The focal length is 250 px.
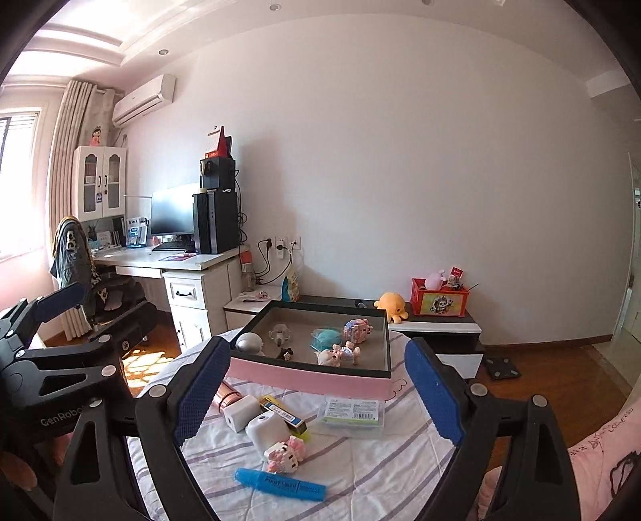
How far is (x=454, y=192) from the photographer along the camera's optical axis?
4.308ft

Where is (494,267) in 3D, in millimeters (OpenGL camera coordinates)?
(1214, 45, -1359)

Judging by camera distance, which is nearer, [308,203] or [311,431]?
[311,431]

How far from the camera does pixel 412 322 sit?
1254 mm

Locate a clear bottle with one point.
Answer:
(279, 334)

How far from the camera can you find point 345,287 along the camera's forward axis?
160.6 cm

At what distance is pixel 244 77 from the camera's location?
53.58 inches

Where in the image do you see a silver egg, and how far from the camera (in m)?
(248, 343), 0.408 m

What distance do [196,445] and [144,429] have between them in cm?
28.4

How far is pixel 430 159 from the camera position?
1.297 meters

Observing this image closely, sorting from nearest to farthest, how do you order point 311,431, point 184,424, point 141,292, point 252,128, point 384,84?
point 184,424
point 311,431
point 384,84
point 252,128
point 141,292

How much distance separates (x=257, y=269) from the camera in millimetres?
1669

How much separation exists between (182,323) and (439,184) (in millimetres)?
1773

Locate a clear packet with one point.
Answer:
(353,413)

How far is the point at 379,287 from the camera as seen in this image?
1561 mm

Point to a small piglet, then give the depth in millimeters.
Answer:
[339,355], 406 millimeters

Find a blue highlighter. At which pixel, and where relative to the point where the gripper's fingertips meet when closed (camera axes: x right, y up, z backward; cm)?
(281,485), offset (-3.9, -19.4, -6.5)

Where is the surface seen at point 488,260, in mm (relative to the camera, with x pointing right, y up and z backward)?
(1155, 95, -1359)

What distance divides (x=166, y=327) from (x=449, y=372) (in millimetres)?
2317

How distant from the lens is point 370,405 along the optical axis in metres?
0.300

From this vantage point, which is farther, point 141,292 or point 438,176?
point 141,292

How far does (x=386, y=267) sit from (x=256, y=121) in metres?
1.331

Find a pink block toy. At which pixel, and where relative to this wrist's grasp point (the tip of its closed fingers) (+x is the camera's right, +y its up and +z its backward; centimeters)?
(285, 455), offset (-3.4, -16.3, -8.8)
